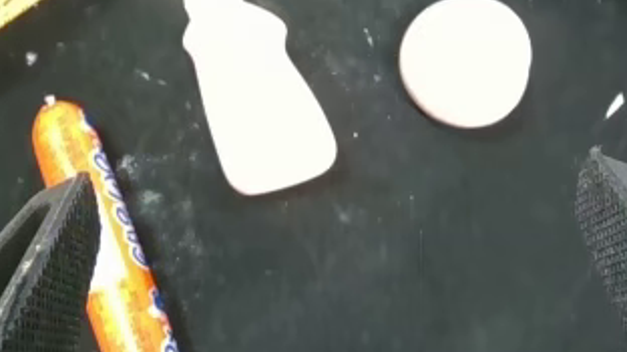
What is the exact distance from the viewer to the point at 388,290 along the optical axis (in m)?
0.31

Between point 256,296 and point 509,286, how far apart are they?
0.411ft

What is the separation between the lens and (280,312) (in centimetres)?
29.3

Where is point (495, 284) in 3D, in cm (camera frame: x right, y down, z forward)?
(8.9, 5.3, 32.0)

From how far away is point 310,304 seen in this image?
0.974 feet

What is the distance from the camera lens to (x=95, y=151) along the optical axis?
28.2cm

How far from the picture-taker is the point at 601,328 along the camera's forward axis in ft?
1.06

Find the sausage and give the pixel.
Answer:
[115,300]

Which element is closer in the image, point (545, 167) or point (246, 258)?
point (246, 258)

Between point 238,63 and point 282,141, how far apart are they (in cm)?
4.5

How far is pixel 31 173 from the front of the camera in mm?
296

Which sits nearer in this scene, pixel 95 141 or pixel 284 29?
pixel 95 141

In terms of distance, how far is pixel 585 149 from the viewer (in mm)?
365

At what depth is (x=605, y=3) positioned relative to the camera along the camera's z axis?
41.2 cm

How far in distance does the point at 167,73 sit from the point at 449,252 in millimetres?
167

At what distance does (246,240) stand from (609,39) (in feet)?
0.84

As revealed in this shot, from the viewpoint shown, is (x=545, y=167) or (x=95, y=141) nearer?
(x=95, y=141)

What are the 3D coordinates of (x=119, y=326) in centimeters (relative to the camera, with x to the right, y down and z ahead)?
(-7.8, 6.0, 25.4)
